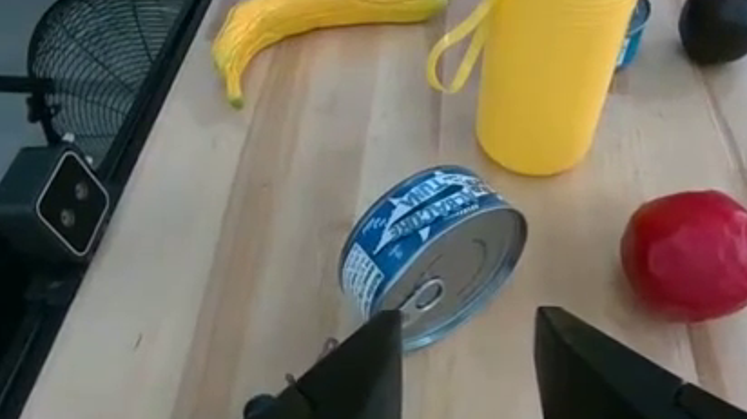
<question>distance from camera to the can at [434, 245]? A rough figure will do.</question>
<answer>About 0.23m.</answer>
<question>Could a parallel gripper set to 0.036m close around the can at [434, 245]? Return a boolean.</question>
<answer>False</answer>
<question>Give me the range from the camera to the red fruit at [691, 260]. A rough figure will do.</question>
<answer>About 0.26m.</answer>
